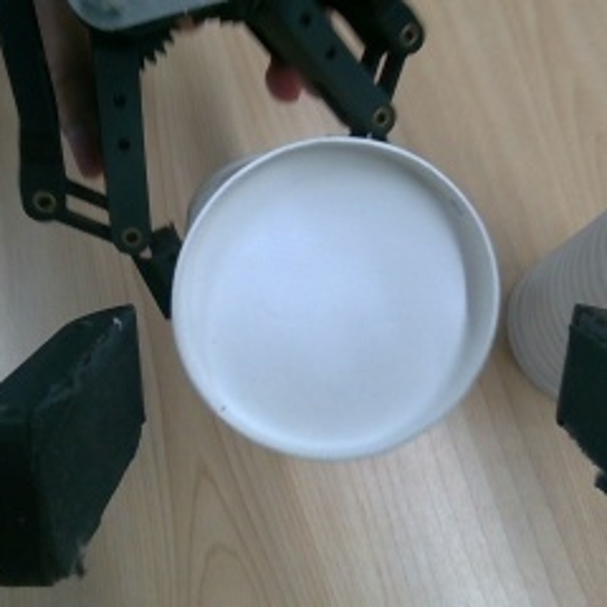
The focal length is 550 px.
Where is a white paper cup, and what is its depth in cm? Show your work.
Position in the image: (337, 284)
Endpoints: (297, 453), (375, 141)
Apparent span = √((375 − 297)² + (453 − 141)²) = 322 px
Actual span ≈ 6.1 cm
Depth = focal length × actual span ÷ apparent span = 550 × 6.1 ÷ 322 = 10.4 cm
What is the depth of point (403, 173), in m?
0.10
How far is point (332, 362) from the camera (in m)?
0.11
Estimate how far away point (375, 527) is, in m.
0.21
